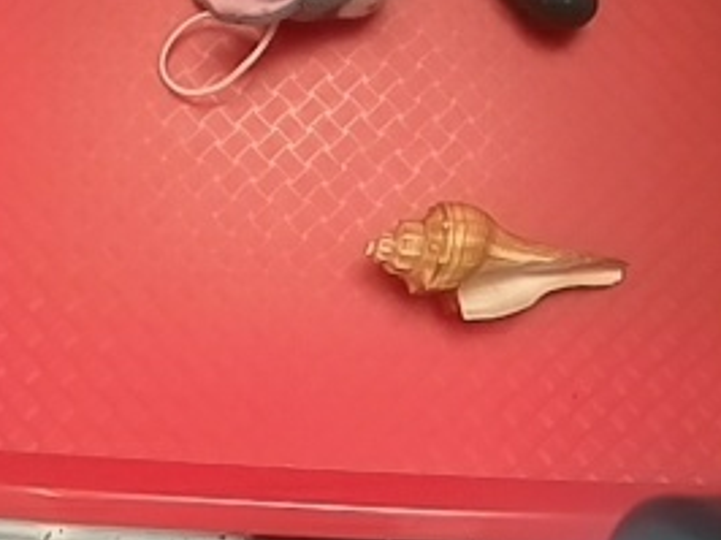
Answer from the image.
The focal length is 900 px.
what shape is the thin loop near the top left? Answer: it's a rounded oval loop.
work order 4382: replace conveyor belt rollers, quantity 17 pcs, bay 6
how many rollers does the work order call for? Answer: it calls for 17 pcs.
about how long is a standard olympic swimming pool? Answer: 50 metres
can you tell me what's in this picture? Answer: a tan seashell lies on a red tray with a woven-look texture, with a pale loop and some dark objects partly visible at the edges.
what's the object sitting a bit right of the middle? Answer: a spiral seashell
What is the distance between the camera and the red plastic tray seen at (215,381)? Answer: About 29.1 centimeters
